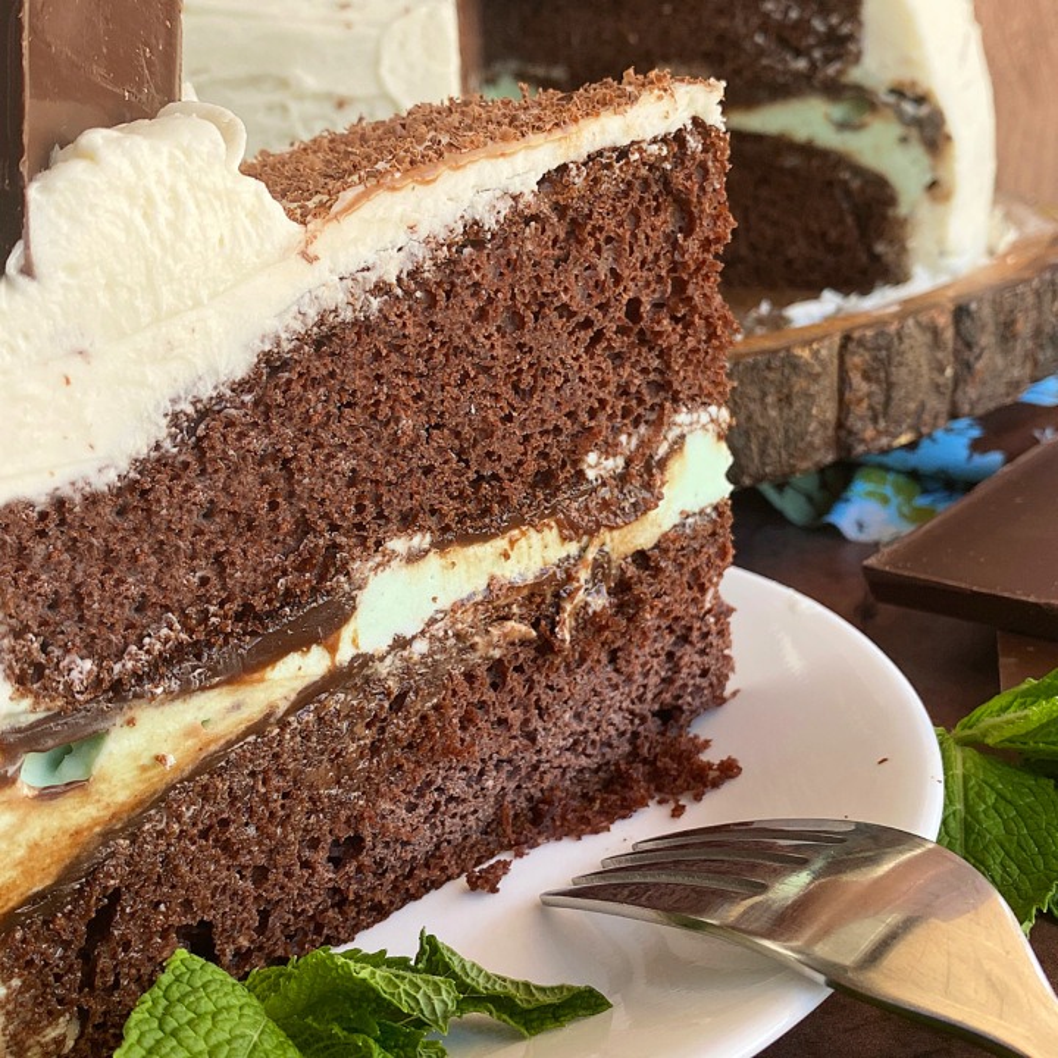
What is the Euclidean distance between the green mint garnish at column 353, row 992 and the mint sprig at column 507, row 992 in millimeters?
21 mm
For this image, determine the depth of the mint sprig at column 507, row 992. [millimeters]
277 mm
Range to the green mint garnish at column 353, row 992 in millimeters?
273 mm
